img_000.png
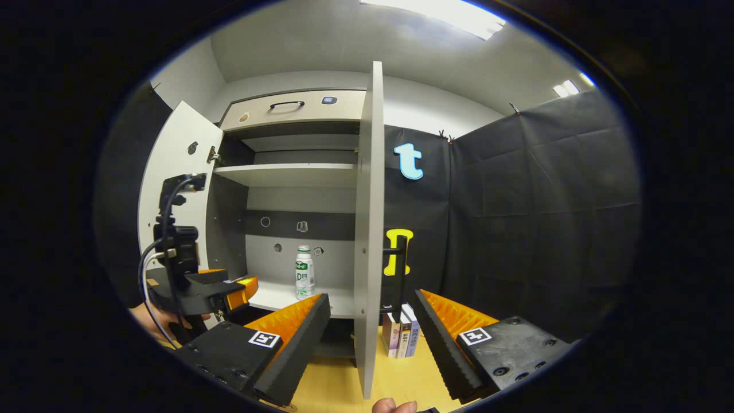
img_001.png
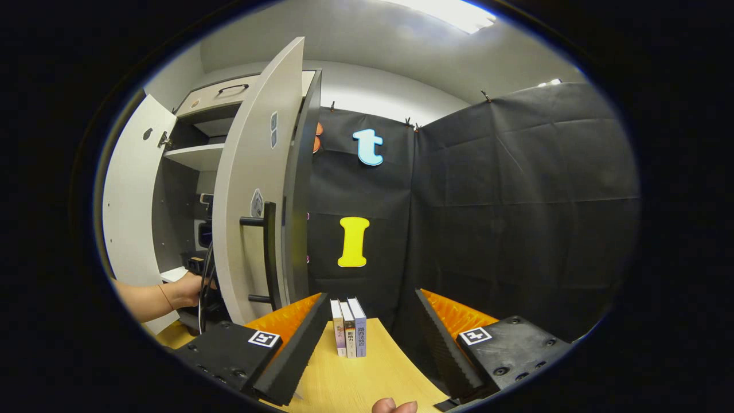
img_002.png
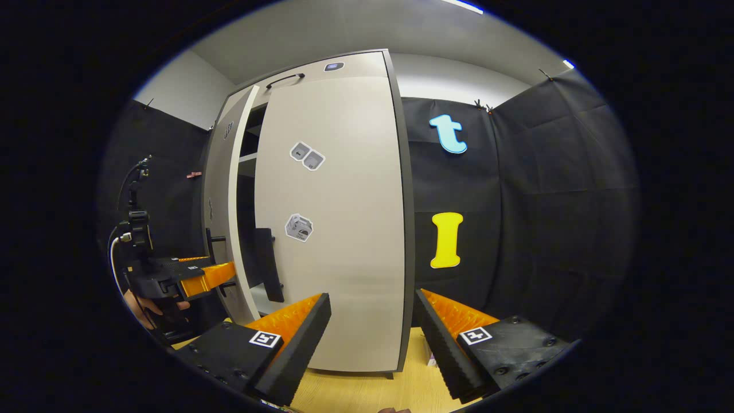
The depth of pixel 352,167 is 289 millimeters.
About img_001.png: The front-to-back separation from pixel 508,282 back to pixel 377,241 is 570 millimeters.
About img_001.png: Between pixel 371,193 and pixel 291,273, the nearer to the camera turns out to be pixel 291,273.
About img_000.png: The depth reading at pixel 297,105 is 456 millimeters.
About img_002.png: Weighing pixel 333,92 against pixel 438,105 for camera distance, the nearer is pixel 333,92.
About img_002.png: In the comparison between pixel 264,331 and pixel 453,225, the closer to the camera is pixel 264,331.
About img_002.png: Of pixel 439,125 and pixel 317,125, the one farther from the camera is pixel 439,125.
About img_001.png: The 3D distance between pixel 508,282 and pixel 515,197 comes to 388 millimeters.
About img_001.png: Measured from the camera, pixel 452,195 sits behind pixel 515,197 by 311 millimeters.
